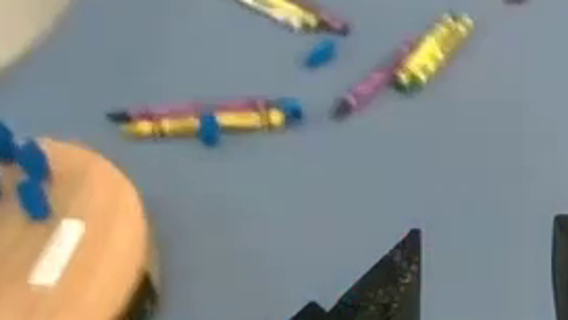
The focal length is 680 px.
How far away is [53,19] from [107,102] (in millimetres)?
232

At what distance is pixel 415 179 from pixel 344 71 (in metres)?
0.10

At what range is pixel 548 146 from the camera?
387 millimetres

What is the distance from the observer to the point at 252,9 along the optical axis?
0.48m

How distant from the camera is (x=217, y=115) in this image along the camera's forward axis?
1.314 feet

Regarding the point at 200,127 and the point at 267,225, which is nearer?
the point at 267,225

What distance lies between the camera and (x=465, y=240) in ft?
1.14

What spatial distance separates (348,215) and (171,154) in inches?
4.19

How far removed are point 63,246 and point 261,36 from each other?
20.6 centimetres

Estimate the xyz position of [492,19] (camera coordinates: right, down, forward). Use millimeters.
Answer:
(151, -103, 471)

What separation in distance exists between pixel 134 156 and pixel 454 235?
0.595ft

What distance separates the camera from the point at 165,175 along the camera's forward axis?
0.38 m

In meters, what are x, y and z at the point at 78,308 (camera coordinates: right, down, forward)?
(-0.082, 0.060, 0.296)

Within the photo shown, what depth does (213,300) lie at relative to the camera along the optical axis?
330mm

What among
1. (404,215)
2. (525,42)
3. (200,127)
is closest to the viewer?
(404,215)

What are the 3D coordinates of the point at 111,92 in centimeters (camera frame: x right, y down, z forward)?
(-10.1, -4.1, 43.0)

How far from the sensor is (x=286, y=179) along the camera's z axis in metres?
0.38

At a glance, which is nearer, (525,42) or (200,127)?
(200,127)

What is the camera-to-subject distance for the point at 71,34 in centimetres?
46.7

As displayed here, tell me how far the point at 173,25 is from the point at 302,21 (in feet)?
0.28

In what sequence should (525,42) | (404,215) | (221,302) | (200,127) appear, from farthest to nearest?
(525,42) → (200,127) → (404,215) → (221,302)

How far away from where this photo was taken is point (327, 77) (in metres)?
0.43

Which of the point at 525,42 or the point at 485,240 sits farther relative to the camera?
the point at 525,42
